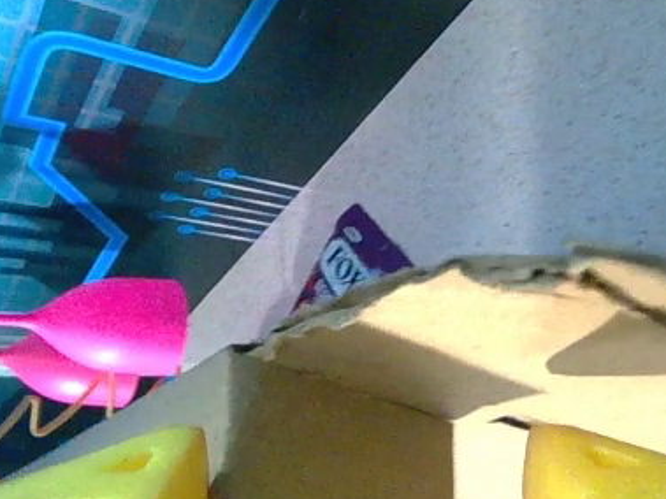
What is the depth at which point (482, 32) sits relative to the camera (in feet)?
1.70

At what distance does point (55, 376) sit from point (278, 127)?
0.30 meters

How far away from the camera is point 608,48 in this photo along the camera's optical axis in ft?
1.38

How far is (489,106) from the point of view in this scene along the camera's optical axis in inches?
19.90

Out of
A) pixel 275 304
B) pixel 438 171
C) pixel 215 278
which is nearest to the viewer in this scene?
pixel 438 171

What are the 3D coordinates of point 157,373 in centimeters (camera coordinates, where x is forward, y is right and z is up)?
(59.9, -14.9, -10.5)

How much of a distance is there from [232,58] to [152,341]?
240mm

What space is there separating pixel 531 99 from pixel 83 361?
0.40 meters

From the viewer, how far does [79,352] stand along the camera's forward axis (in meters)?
0.56

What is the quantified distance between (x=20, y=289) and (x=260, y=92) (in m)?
0.42

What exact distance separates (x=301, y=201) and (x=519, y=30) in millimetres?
314

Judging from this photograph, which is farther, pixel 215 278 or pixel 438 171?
pixel 215 278

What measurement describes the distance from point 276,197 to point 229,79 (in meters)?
0.19

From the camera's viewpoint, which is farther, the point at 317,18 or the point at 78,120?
the point at 78,120

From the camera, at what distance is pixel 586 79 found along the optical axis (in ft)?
1.42

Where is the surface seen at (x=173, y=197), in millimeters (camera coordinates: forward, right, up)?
(708, -163, 54)

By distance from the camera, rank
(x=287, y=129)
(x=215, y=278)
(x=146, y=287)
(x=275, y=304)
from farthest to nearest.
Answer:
(x=215, y=278), (x=275, y=304), (x=287, y=129), (x=146, y=287)

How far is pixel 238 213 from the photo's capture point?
752 mm

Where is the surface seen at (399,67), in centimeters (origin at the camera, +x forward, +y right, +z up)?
(58.9, 5.8, 15.9)

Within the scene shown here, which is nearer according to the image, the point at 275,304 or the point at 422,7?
the point at 422,7

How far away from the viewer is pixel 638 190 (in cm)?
39.4

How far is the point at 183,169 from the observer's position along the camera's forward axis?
66.9cm

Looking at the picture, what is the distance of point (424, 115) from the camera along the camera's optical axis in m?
0.57
